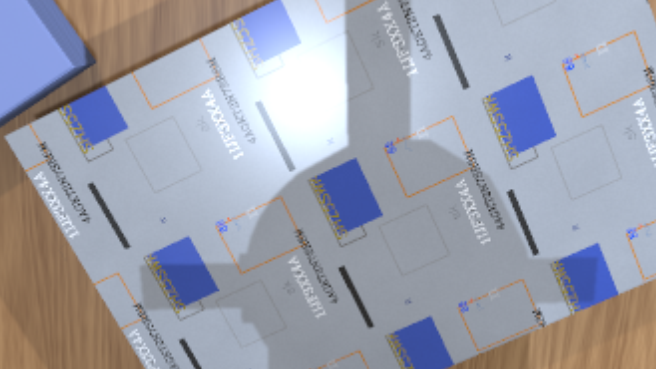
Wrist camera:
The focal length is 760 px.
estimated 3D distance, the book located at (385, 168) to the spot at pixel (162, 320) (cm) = 8.0
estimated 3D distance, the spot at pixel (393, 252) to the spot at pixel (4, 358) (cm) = 13.8
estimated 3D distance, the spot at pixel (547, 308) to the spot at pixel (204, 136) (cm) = 11.2
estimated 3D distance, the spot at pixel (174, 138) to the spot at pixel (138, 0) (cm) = 4.6
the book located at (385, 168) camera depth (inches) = 8.4
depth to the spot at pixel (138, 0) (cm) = 22.8
